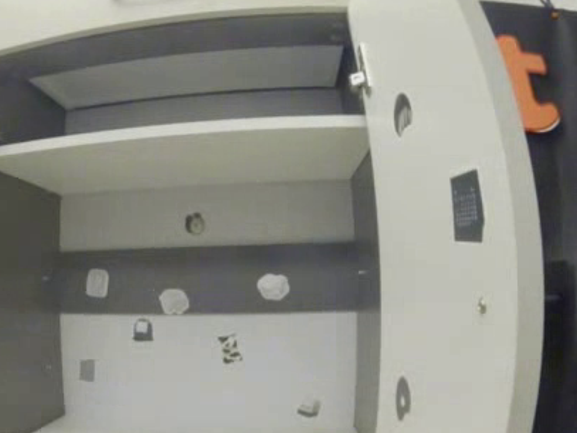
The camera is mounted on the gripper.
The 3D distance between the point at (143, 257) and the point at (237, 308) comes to 18.6 cm.
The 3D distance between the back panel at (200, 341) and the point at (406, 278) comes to 45.2 cm.
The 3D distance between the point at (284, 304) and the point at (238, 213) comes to 18.3 cm.
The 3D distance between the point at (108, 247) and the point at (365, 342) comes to 45.8 cm.
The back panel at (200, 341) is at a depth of 70.2 cm.
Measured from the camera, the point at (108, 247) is 73.1 cm away.
